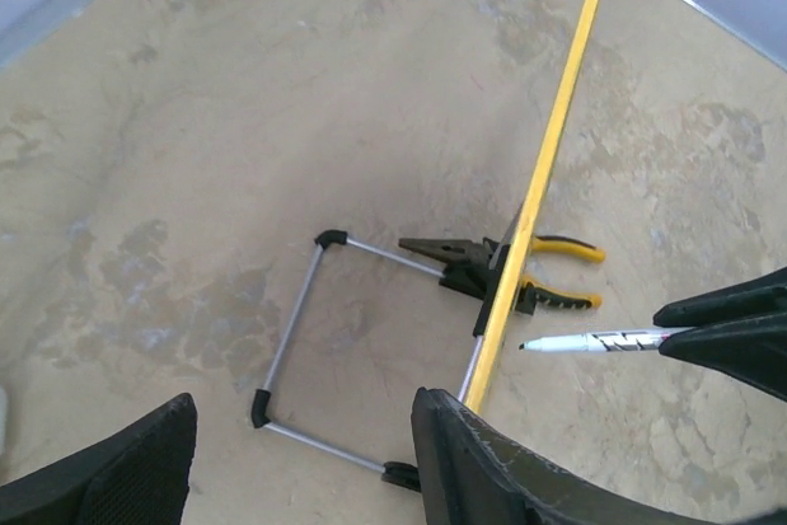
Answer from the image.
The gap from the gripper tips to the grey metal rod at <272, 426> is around 22.9 cm.
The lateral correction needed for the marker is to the right.
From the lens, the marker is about 25.7 cm away.
